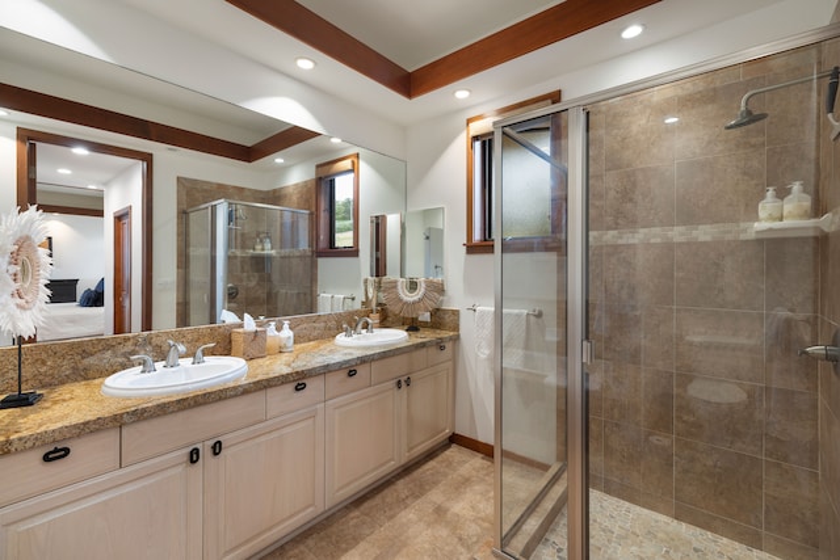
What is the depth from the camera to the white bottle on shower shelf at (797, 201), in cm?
151.0
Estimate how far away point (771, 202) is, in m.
1.58
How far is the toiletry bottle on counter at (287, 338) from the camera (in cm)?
209.8
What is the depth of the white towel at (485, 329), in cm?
256.6
